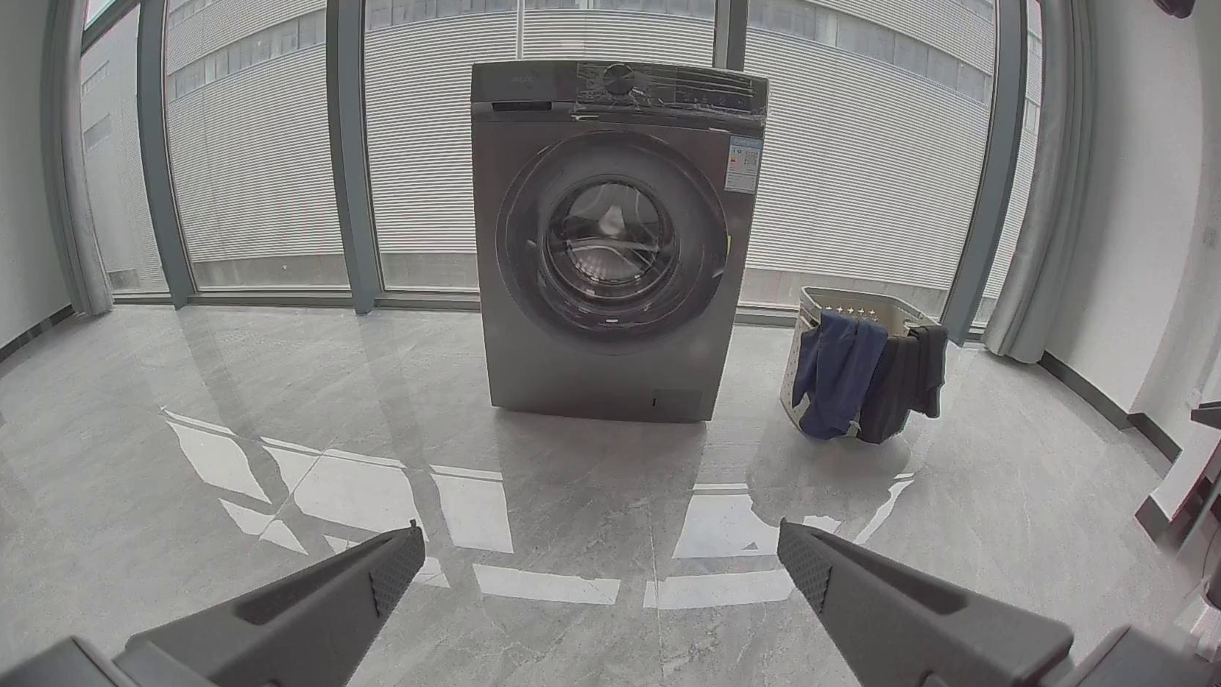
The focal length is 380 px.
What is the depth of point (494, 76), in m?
0.64
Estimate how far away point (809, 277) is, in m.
1.59
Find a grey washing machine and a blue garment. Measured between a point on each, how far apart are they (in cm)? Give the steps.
Grey washing machine: pixel (615, 175), depth: about 72.2 cm
Blue garment: pixel (840, 352), depth: about 77.9 cm
Gap in the image plane: about 62.8 cm
Depth gap = 77.9 - 72.2 = 5.7 cm
Distance = sqrt(gap in the image plane^2 + depth gap^2) = sqrt(62.8^2 + 5.7^2) = 63.1 cm
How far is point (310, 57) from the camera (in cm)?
116.8
